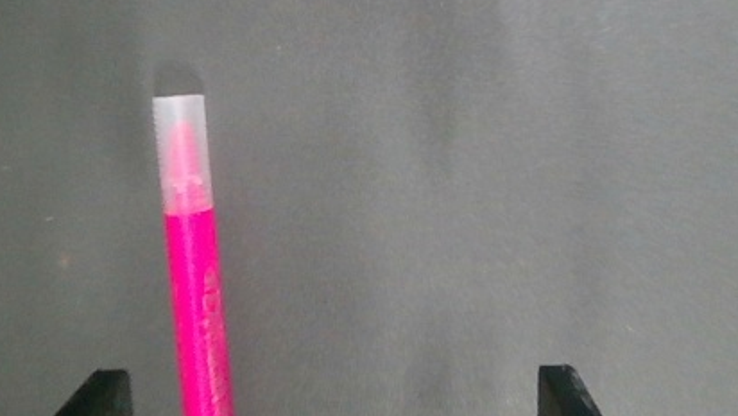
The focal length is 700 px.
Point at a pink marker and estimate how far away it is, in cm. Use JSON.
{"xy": [180, 115], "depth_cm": 21.0}
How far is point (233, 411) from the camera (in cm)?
22.8
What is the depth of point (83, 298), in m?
0.23
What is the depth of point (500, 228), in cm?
21.8
